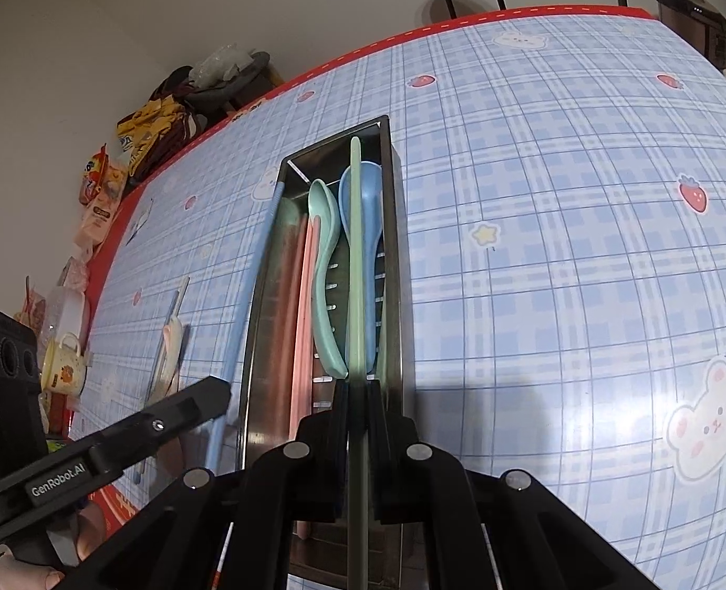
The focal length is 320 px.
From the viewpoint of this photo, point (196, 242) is 35.0 cm away.
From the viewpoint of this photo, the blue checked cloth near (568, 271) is 15.1 cm away.
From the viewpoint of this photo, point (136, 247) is 47.1 cm away.
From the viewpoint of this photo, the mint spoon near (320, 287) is 19.9 cm away.
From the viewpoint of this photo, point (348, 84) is 34.3 cm away.
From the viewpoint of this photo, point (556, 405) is 12.9 cm away.
